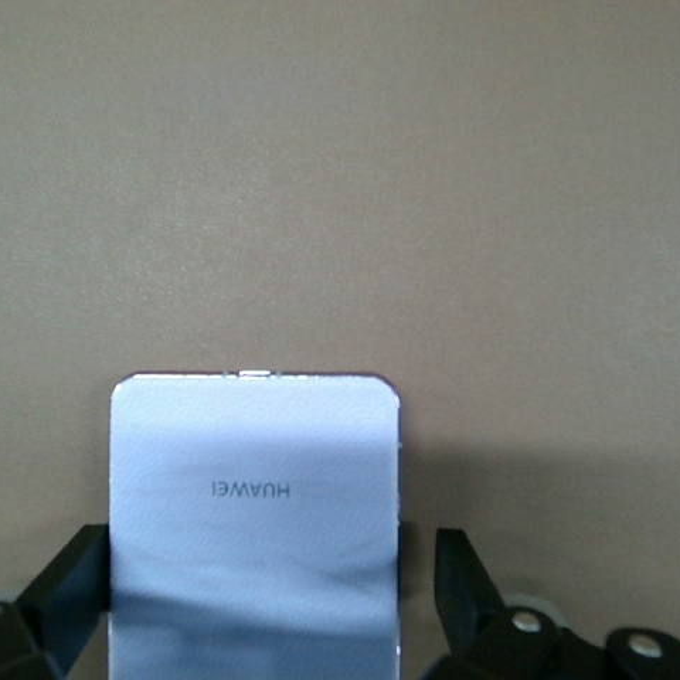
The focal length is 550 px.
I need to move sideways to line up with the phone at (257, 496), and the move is 0.4 centimeters left.
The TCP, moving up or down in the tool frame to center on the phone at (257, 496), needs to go 2.3 centimeters up.
